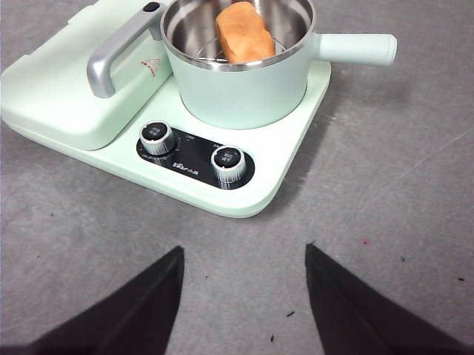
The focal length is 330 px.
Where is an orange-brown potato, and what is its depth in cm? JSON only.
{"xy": [244, 32], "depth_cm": 33.0}
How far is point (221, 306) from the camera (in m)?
0.316
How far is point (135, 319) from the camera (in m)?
0.080
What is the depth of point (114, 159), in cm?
35.4
